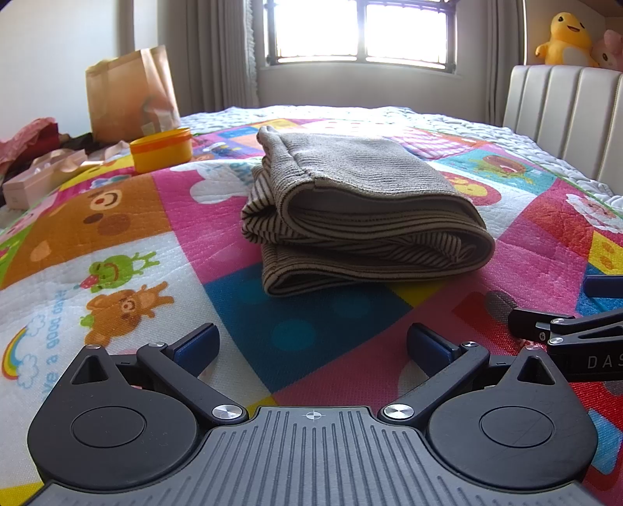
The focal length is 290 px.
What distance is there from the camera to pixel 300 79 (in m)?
1.78

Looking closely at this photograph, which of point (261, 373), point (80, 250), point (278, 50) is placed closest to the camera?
point (261, 373)

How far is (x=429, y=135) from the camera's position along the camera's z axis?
577 mm

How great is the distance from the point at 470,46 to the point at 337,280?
7.014 feet

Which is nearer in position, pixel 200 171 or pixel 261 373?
pixel 261 373

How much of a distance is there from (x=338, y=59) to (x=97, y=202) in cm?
199.0

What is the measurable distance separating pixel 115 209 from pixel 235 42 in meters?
2.00

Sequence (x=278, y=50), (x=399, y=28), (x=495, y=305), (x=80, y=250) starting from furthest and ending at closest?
(x=278, y=50) → (x=399, y=28) → (x=80, y=250) → (x=495, y=305)

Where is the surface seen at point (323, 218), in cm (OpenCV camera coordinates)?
(0.6, -2.2, 16.0)

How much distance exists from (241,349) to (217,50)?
7.314 ft

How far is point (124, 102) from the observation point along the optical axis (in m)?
0.72

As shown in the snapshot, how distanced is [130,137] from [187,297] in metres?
0.95

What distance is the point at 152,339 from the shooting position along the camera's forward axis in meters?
0.14

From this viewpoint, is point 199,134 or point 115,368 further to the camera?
point 199,134

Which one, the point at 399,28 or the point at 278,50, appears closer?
the point at 399,28

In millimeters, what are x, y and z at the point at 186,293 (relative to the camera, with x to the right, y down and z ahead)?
(-81, 22, 173)

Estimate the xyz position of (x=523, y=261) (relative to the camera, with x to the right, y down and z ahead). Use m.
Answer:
(0.176, 0.003, 0.200)

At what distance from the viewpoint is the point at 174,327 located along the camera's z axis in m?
0.15

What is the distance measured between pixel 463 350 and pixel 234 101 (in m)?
2.18

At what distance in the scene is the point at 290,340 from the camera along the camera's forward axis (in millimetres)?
150

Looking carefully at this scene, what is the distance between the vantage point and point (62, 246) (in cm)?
20.6

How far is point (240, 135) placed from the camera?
60.4 centimetres

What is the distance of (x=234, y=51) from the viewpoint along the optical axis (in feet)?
5.31
